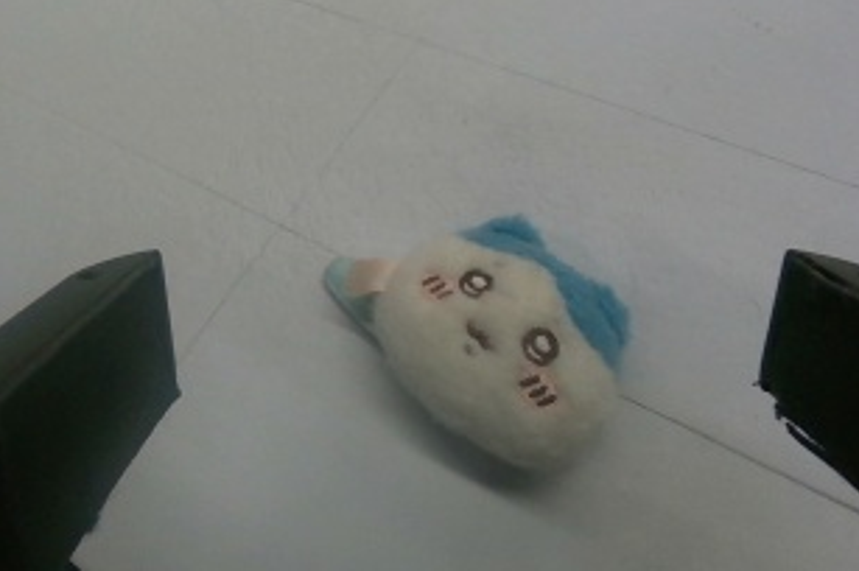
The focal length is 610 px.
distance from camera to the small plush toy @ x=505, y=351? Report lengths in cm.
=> 13.9 cm
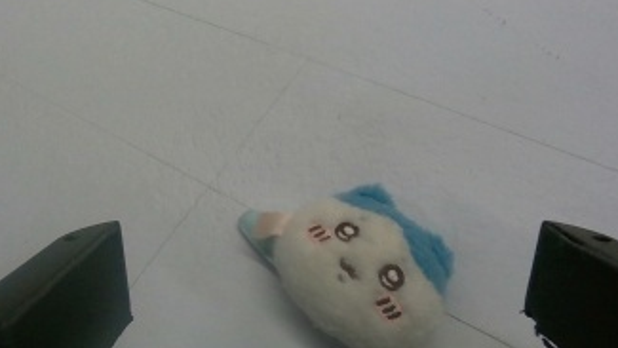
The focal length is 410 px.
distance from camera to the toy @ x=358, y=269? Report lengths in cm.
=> 13.6 cm
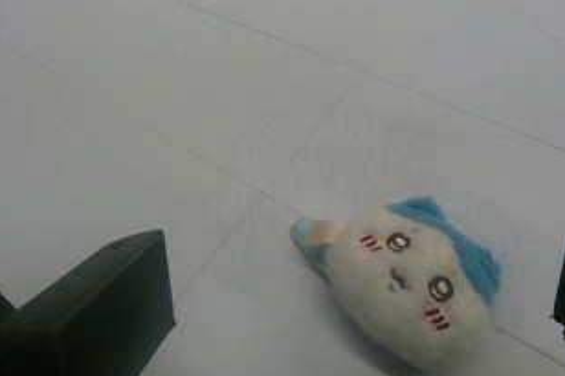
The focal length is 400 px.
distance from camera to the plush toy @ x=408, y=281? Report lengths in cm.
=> 13.4 cm
